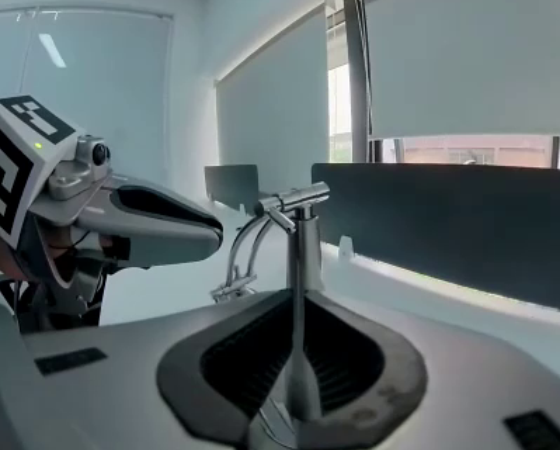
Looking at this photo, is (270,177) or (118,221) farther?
(270,177)

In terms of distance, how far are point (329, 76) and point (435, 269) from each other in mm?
756

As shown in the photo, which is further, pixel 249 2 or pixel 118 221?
pixel 249 2

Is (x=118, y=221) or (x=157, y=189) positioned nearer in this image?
(x=118, y=221)

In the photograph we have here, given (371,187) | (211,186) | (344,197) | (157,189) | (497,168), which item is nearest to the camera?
(157,189)

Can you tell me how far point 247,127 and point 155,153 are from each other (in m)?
0.82

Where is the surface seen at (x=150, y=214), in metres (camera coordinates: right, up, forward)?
(-0.096, 0.005, 0.147)

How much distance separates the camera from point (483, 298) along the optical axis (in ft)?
1.01

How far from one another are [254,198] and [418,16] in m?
0.97

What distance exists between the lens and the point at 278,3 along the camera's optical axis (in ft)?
2.11

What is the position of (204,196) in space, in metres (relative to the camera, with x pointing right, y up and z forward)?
(-0.633, 0.228, 1.722)

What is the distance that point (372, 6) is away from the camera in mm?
494

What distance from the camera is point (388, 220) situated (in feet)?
1.45

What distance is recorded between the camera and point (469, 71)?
36.1 centimetres

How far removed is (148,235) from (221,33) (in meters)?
1.59

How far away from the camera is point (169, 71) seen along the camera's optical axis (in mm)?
1311

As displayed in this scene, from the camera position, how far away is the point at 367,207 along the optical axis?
1.582 feet

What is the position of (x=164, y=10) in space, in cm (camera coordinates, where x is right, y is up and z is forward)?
(-100.6, 166.8, 110.1)

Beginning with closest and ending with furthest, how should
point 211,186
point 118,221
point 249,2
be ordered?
1. point 118,221
2. point 249,2
3. point 211,186

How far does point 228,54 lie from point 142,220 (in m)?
1.46

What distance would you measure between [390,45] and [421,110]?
0.27 meters

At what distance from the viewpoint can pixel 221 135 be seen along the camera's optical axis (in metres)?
1.56

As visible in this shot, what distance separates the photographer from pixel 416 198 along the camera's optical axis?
1.234 feet
